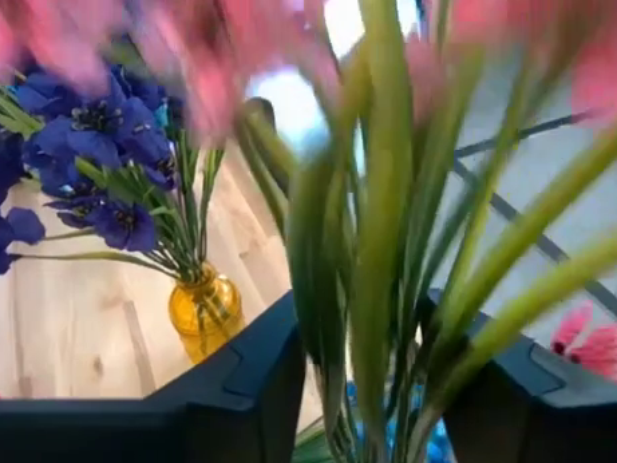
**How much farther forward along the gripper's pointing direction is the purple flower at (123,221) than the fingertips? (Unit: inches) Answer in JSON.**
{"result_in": 3.6}

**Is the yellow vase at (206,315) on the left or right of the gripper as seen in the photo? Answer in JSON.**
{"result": "left"}

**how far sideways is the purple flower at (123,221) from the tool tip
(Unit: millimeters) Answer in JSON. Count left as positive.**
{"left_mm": 107}

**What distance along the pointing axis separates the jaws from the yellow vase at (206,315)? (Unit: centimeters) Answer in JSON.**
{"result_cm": 23.1}

